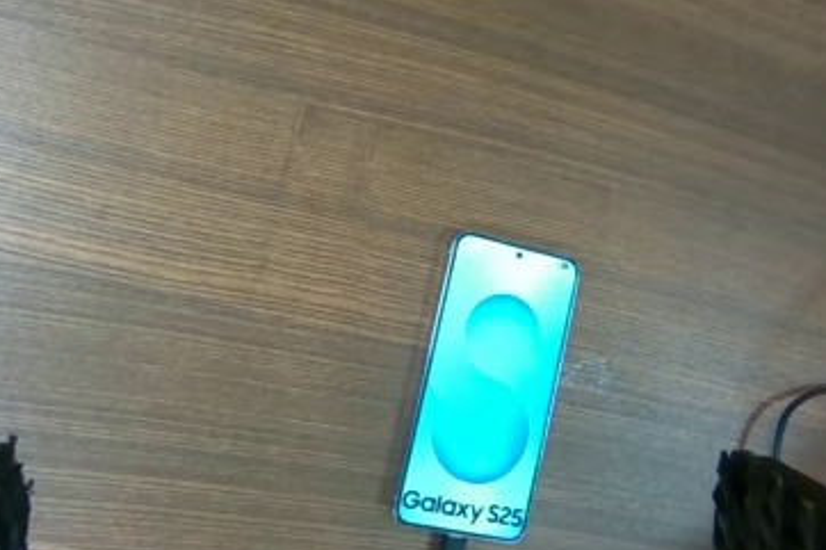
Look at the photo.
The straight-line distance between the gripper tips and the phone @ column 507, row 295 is 28.7 centimeters.
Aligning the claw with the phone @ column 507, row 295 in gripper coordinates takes 6.2 centimeters to the right and 12.4 centimeters down.
